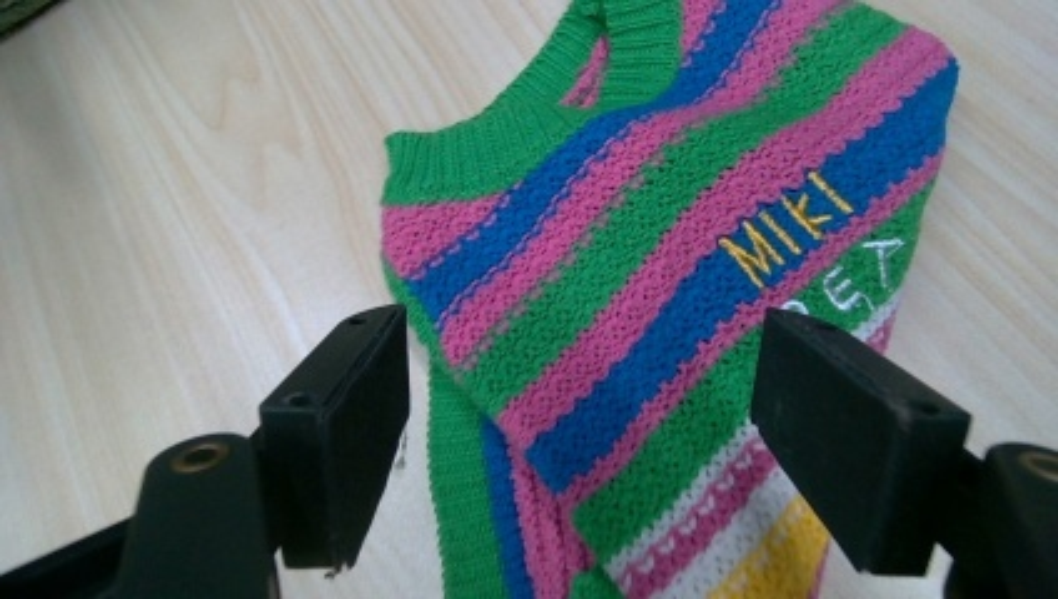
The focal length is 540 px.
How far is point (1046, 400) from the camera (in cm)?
13.9
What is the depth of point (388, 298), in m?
0.176
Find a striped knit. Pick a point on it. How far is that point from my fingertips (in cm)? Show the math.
Where the fingertips would meet: at (571, 331), depth ≈ 11.2 cm
Striped knit: at (684, 180), depth ≈ 14.1 cm
Ahead = object depth − fingertip depth = 14.1 − 11.2 = 2.9 cm
Right of the fingertips ≈ 3.2 cm
Down from the fingertips ≈ -3.7 cm
Straight-line distance = √(ahead² + right² + down²) = √(2.9² + 3.2² + (-3.7)²) = 5.7 cm
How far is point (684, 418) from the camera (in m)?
0.130
